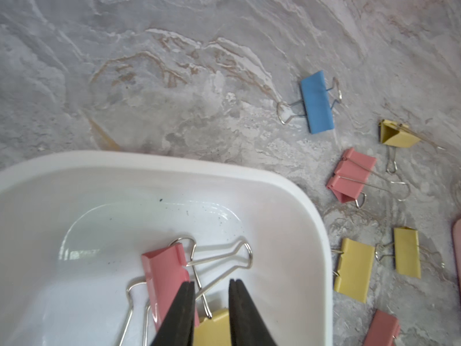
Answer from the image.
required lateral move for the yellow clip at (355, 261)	right
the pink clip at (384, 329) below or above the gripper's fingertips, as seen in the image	below
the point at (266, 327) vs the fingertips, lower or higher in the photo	lower
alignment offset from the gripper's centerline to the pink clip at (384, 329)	183 mm to the right / 138 mm down
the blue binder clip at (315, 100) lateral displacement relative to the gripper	94 mm to the right
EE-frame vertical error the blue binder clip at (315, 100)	67 mm up
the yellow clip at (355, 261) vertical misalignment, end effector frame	64 mm down
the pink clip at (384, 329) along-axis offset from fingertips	51 mm
